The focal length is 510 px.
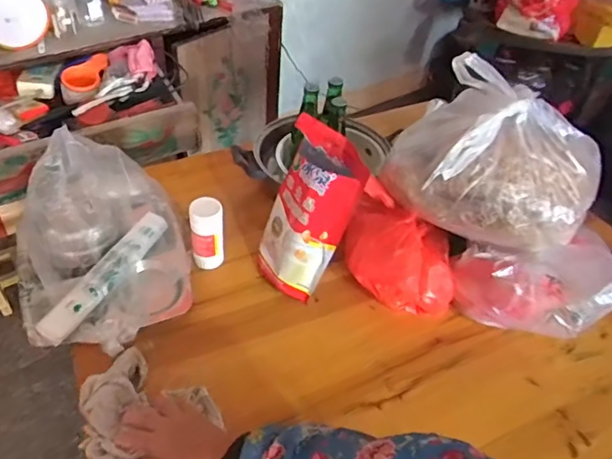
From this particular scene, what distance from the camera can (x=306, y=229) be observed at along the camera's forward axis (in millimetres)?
767

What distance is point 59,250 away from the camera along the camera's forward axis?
2.496 feet

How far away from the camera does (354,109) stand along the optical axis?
2.48 metres

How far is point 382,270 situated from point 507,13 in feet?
5.52

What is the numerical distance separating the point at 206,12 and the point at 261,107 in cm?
35.6

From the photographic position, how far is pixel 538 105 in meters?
0.71

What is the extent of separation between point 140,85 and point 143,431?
0.76m

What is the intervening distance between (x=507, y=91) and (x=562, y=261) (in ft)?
0.76

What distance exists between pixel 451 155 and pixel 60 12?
89.6cm

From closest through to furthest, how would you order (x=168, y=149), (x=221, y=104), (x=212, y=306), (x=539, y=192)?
(x=539, y=192)
(x=212, y=306)
(x=168, y=149)
(x=221, y=104)

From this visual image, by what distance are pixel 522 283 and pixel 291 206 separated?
13.54 inches

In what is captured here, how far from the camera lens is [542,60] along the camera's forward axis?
2359 millimetres

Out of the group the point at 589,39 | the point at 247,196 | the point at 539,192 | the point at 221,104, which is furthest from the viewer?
the point at 589,39

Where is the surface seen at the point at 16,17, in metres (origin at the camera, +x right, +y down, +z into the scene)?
(-0.598, -0.437, 0.999)

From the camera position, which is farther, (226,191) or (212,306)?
(226,191)

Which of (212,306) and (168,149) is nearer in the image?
(212,306)

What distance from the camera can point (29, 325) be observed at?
0.70m

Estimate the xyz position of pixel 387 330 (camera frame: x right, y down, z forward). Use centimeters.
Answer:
(12.2, 15.5, 80.9)

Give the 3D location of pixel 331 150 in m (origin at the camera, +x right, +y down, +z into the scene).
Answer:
(0.036, -0.118, 0.769)

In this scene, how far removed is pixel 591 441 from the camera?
28.18 inches

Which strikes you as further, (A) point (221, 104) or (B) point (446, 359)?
(A) point (221, 104)

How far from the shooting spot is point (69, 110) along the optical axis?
3.363 feet

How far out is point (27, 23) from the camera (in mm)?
1020
